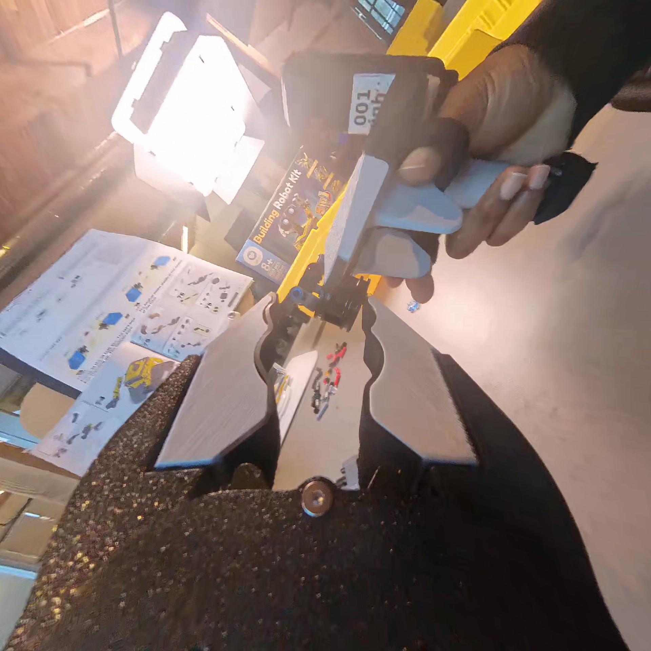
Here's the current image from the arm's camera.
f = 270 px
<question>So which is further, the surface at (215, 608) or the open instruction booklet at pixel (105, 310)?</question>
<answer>open instruction booklet at pixel (105, 310)</answer>
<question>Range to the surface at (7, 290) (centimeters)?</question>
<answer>235.3</answer>
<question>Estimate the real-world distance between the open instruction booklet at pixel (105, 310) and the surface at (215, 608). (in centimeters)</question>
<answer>57.0</answer>
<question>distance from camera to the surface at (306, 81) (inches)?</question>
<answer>7.3</answer>
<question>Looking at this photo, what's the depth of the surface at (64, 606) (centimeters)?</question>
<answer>4.2</answer>
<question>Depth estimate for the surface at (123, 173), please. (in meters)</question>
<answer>3.102</answer>
